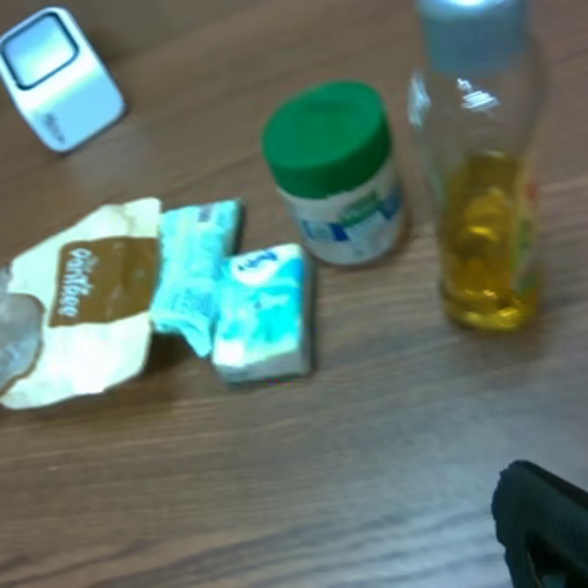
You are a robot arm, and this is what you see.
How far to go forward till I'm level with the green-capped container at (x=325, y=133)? about 201 mm
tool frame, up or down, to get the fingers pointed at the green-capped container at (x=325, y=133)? up
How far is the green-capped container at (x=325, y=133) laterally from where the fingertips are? right 40 mm
